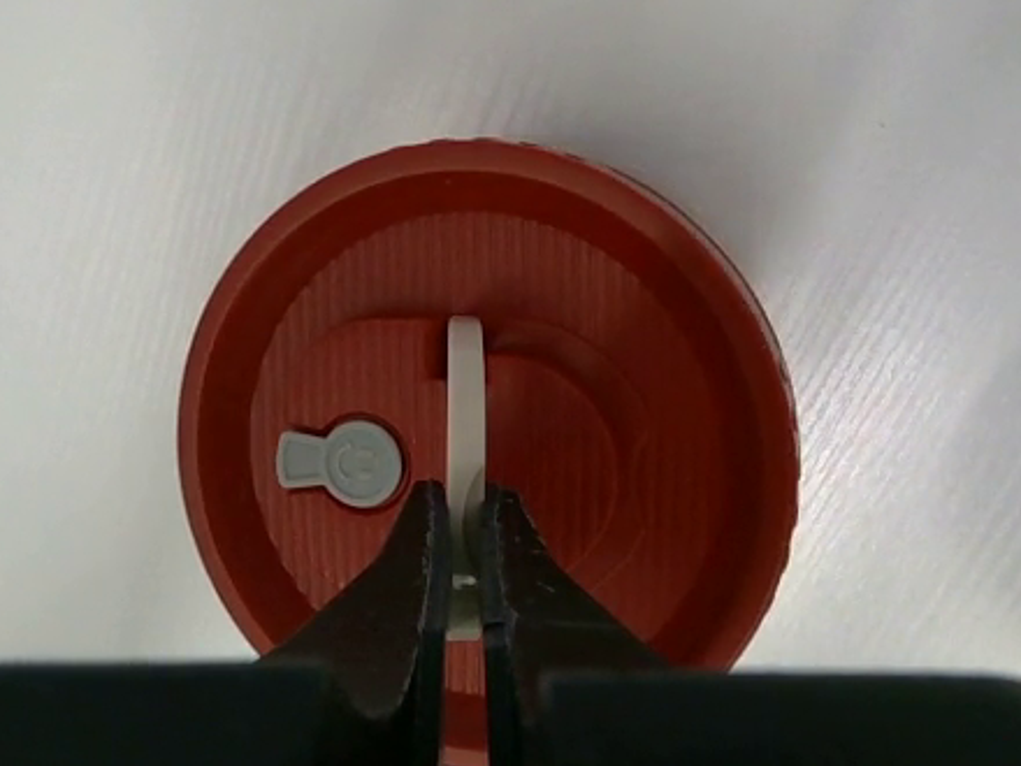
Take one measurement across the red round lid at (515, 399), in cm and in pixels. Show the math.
Actual span ≈ 11.5 cm
Edges: (185, 388), (793, 410)
Span in pixels = √((793 - 185)² + (410 - 388)²) = 608 px
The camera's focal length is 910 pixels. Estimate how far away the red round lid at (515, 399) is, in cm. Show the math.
Depth = focal length · actual span / span in pixels = 910 · 11.5 / 608 = 17.2 cm
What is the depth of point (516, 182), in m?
0.160
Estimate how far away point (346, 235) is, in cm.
17.3
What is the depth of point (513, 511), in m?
0.131
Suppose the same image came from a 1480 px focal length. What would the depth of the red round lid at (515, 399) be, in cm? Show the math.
Depth = focal length · actual span / span in pixels = 1480 · 11.5 / 608 = 28.0 cm
